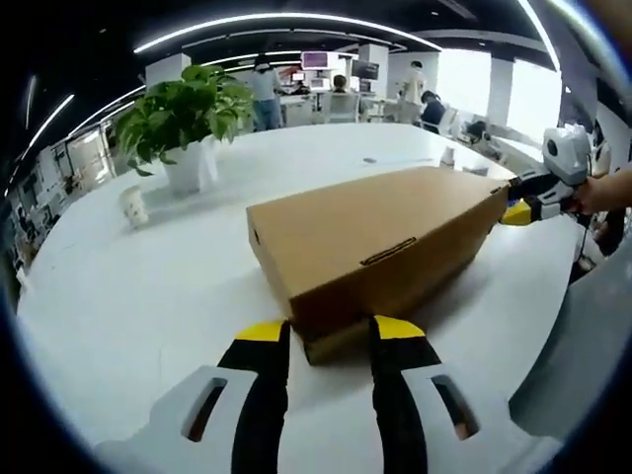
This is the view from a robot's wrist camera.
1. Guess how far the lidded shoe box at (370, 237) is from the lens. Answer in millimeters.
Roughly 123 millimetres
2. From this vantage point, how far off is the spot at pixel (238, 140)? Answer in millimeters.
Roughly 818 millimetres
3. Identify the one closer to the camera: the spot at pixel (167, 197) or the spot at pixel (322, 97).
The spot at pixel (167, 197)
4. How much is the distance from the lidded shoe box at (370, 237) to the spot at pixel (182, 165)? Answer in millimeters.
Roughly 471 millimetres
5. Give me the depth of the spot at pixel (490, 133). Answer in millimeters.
Roughly 3104 millimetres
